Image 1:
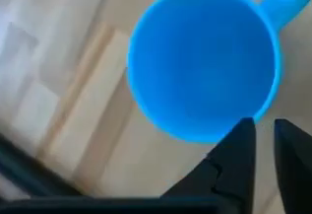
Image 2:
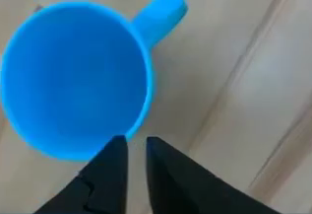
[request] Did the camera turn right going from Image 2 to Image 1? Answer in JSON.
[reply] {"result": "no"}
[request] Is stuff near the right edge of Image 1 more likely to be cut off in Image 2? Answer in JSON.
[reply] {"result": "no"}
